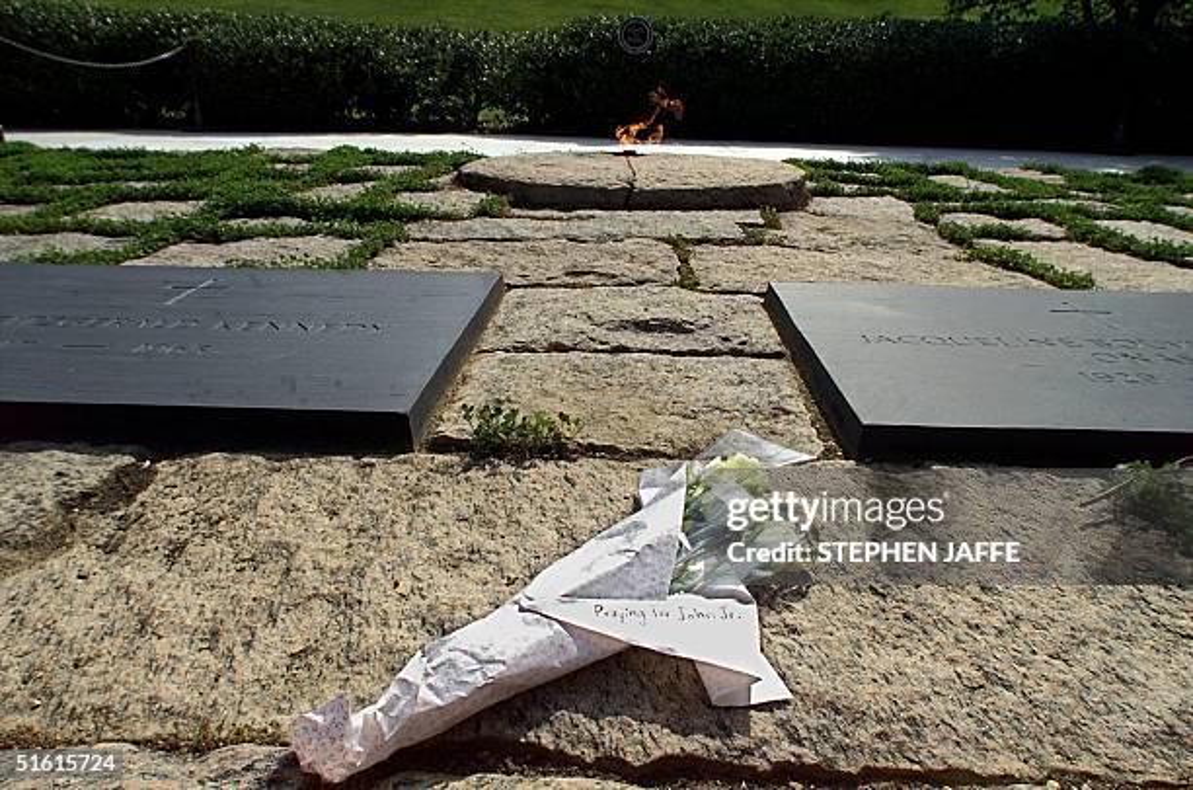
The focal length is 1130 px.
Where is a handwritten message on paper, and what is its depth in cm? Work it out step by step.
Position in the image: (669, 627)
Opposite edges: (523, 601), (757, 640)
Span in pixels = √((757 - 523)² + (640 - 601)²) = 237 px
Physical span ≈ 19.5 cm
Distance from the camera = focal length · physical span / span in pixels = 1130 · 19.5 / 237 = 93.0 cm
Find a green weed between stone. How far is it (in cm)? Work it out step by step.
Position in the image: (519, 432)
Opposite edges: (464, 420), (574, 439)
Span in pixels = √((574 - 464)² + (439 - 420)²) = 112 px
Physical span ≈ 12.4 cm
Distance from the camera = focal length · physical span / span in pixels = 1130 · 12.4 / 112 = 125.1 cm
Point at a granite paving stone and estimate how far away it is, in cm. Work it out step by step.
Position in the image: (644, 396)
Opposite edges: (457, 389), (808, 408)
Span in pixels = √((808 - 457)² + (408 - 389)²) = 352 px
Physical span ≈ 43.9 cm
Distance from the camera = focal length · physical span / span in pixels = 1130 · 43.9 / 352 = 140.9 cm
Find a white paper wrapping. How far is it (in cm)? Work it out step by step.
Position in the image: (564, 634)
Opposite edges: (295, 751), (802, 459)
Span in pixels = √((802 - 295)² + (751 - 459)²) = 585 px
Physical span ≈ 47.2 cm
Distance from the camera = focal length · physical span / span in pixels = 1130 · 47.2 / 585 = 91.2 cm
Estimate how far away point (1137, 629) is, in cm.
97.6
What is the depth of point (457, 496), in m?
1.167
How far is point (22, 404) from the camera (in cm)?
123.2
